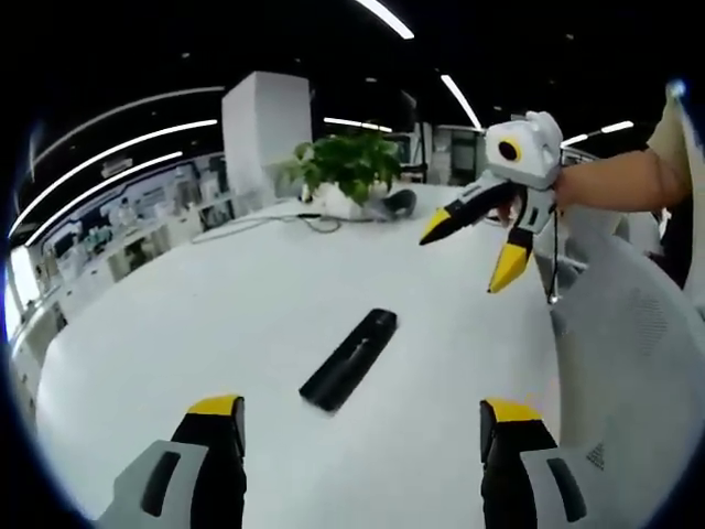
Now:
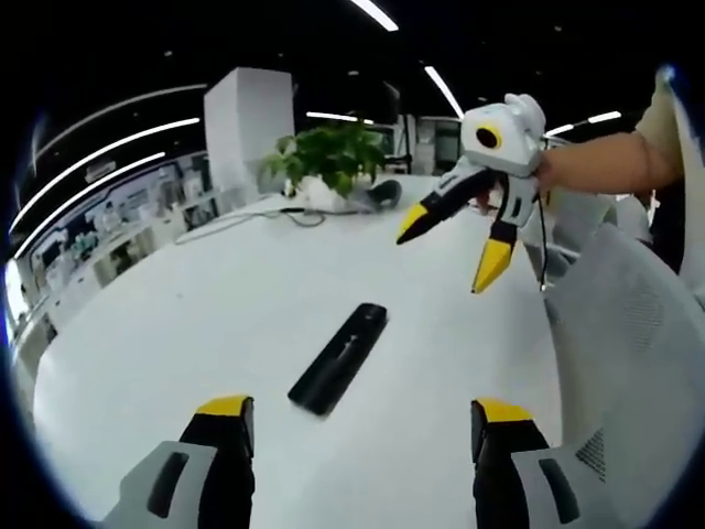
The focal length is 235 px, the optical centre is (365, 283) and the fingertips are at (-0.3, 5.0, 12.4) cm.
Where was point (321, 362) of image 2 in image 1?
[333, 363]
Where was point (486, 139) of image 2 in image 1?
[507, 152]
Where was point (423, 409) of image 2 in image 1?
[431, 410]
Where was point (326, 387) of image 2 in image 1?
[337, 385]
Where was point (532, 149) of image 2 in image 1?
[549, 163]
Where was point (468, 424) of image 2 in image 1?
[477, 424]
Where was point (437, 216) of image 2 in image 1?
[459, 222]
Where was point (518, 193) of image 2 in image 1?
[535, 204]
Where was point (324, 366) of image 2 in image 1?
[335, 366]
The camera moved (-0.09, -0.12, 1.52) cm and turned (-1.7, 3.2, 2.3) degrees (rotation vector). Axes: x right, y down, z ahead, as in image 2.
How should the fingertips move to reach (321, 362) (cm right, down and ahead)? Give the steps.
Match in image 1: (333, 363)
Lens distortion: small
Corrected for the turn = (333, 363) rotated by (1.7, -3.2, -2.3) degrees = (323, 357)
Shift in y = 357 − 362 = -5 px, too small to triangulate
Estimated depth ≈ 21.5 cm
Right of the camera ≈ -4.2 cm
Down from the camera ≈ 7.7 cm
Offset = (right, down, depth) − fingertips = (-4.2, 7.7, 21.5) − (-0.3, 5.0, 12.4) = (-3.9, 2.7, 9.1) cm
Is that point where the fingertips would close? no
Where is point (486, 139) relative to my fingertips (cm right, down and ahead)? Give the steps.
Match in image 1: (507, 152)
Lens distortion: too large to triangulate
Estimated depth ≈ 16.8 cm
Right of the camera ≈ 11.3 cm
Down from the camera ≈ -13.5 cm
Offset = (right, down, depth) − fingertips = (11.3, -13.5, 16.8) − (-0.3, 5.0, 12.4) = (11.6, -18.5, 4.4) cm
Is that point where the fingertips would close? no
